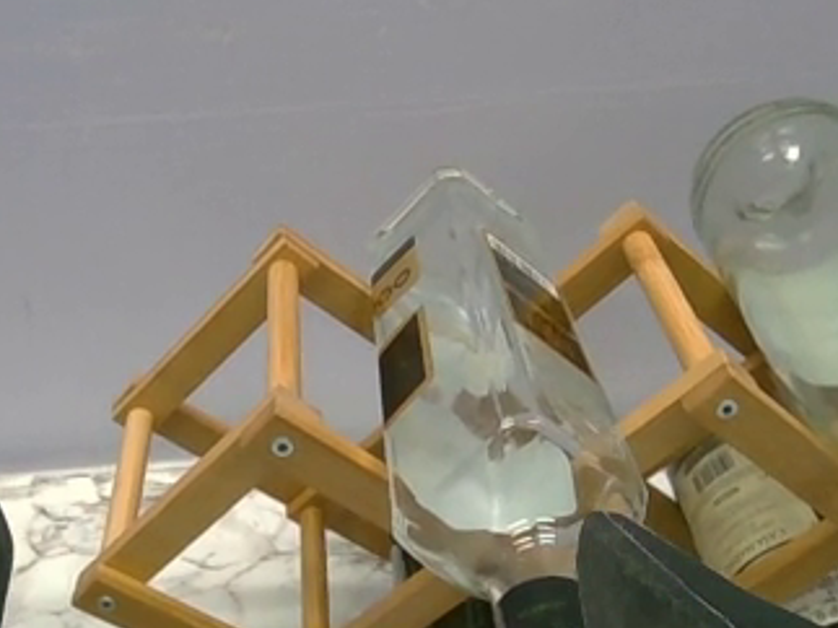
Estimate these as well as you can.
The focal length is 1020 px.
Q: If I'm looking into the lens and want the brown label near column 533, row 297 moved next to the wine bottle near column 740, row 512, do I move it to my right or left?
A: left
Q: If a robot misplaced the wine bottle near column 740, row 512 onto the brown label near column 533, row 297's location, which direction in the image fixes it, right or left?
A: right
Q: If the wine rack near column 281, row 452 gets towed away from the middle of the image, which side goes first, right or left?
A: left
